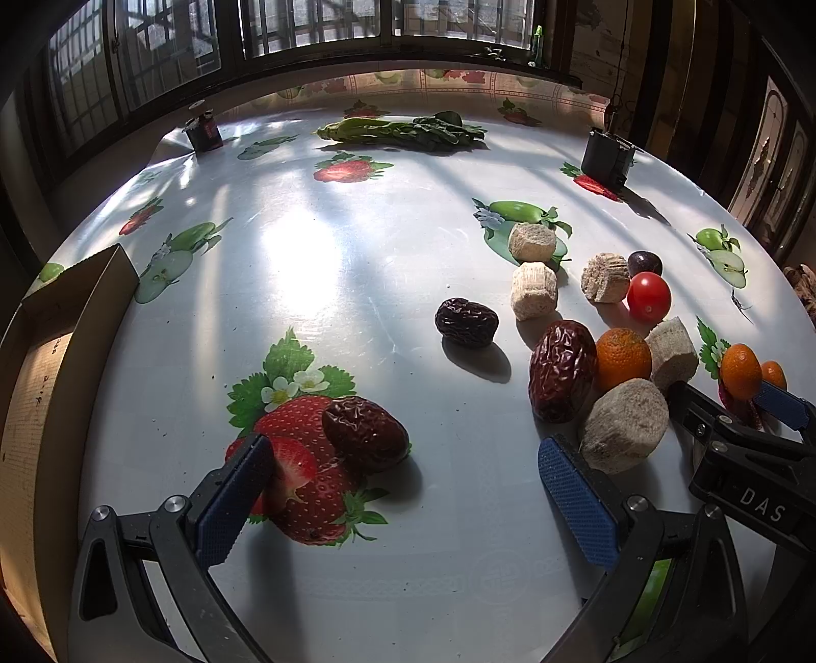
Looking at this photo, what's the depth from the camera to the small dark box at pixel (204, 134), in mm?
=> 364 mm.
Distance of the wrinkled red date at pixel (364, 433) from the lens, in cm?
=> 9.6 cm.
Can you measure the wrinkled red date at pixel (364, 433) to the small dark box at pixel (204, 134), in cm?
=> 57.9 cm.
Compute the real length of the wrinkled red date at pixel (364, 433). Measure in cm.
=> 3.0 cm.
